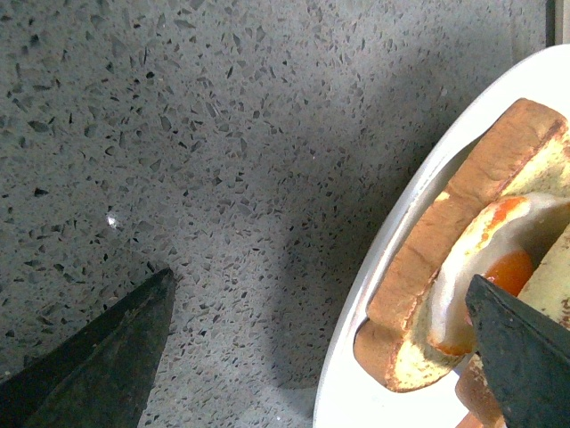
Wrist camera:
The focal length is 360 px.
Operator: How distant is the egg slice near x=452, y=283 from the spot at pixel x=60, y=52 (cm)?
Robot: 14.0 centimeters
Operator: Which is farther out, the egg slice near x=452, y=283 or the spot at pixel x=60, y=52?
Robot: the egg slice near x=452, y=283
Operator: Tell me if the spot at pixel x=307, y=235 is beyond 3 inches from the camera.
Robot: yes
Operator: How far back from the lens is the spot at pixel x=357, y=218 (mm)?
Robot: 134 millimeters
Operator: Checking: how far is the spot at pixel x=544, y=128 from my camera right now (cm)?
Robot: 12.1 centimeters
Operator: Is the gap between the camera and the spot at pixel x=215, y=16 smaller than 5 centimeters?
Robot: no
